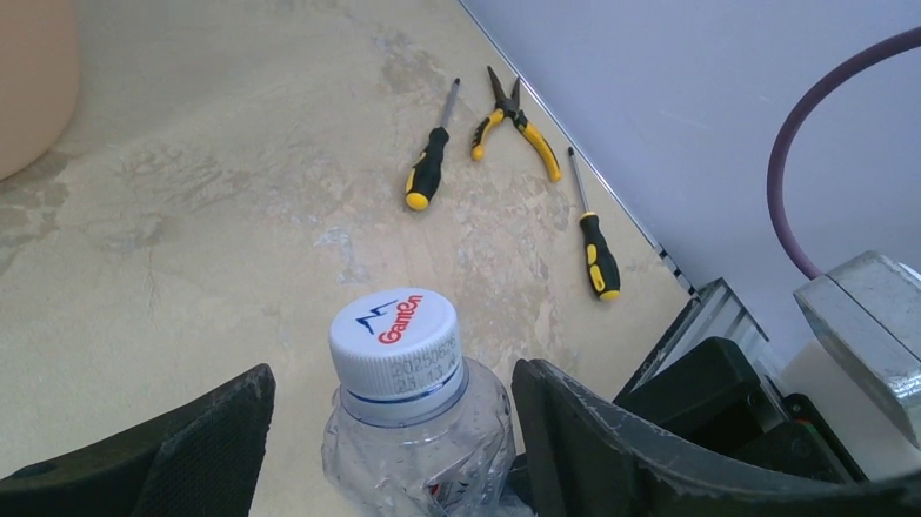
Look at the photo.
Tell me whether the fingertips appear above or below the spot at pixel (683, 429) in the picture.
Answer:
above
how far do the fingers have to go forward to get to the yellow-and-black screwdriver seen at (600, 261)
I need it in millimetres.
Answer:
294 mm
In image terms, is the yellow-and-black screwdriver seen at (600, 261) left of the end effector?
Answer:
no
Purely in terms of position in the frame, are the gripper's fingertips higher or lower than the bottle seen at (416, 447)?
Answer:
higher
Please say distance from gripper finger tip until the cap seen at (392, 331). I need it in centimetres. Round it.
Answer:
3 cm
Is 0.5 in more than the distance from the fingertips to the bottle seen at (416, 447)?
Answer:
no
